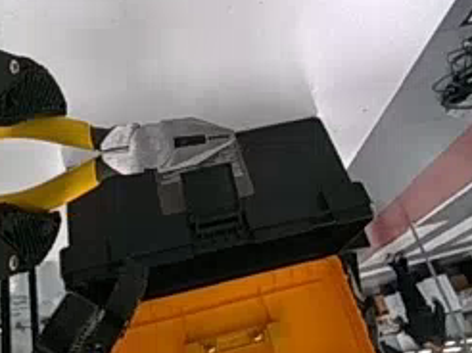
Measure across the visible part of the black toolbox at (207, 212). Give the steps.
Real size ≈ 33.0 cm
Opposite edges: (65, 247), (348, 178)
Apparent size = √((348 − 65)² + (247 − 178)²) = 291 px
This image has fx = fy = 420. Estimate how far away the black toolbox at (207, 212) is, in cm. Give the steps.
Depth = focal length × real size / apparent size = 420 × 33.0 / 291 = 47.6 cm
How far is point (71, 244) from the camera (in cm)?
45.3
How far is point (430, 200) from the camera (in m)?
4.057
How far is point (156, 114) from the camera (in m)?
0.455
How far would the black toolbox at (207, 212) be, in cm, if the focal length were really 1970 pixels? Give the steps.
Depth = focal length × real size / apparent size = 1970 × 33.0 / 291 = 223.4 cm
